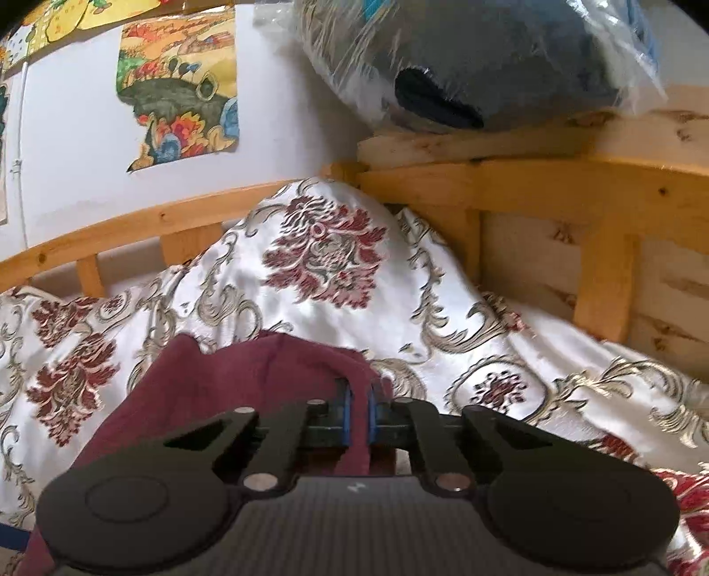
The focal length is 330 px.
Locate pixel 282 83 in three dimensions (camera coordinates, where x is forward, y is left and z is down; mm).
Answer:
(552, 159, -466)

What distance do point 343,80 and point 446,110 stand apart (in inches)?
8.86

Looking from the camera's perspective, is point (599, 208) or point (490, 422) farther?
point (599, 208)

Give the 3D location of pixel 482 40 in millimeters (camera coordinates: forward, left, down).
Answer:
(156, -83, -181)

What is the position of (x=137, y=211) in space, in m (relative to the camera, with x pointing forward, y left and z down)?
(0.478, 0.399, -0.176)

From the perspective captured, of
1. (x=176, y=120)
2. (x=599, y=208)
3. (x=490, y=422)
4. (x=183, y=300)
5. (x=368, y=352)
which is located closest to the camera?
(x=490, y=422)

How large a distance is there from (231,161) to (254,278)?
1.160ft

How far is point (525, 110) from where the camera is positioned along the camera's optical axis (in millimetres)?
177

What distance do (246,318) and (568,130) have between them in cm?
35.5

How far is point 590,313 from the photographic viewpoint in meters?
0.22

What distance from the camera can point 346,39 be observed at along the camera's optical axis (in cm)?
32.0

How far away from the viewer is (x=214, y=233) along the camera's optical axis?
54.1 cm

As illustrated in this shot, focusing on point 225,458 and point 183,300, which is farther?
point 183,300

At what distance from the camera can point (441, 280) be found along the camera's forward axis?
324mm

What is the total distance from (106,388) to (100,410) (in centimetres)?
2.8

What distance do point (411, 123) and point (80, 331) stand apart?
1.813 feet

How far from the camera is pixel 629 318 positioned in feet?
0.65

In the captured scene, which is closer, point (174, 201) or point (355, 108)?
point (355, 108)

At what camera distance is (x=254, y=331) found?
31.4 centimetres

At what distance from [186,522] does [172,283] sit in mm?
471

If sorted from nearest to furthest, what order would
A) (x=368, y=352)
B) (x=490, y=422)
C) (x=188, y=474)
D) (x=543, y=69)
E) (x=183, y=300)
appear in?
1. (x=188, y=474)
2. (x=490, y=422)
3. (x=543, y=69)
4. (x=368, y=352)
5. (x=183, y=300)

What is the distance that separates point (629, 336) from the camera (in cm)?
20.2

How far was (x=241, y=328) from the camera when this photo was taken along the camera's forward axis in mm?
324
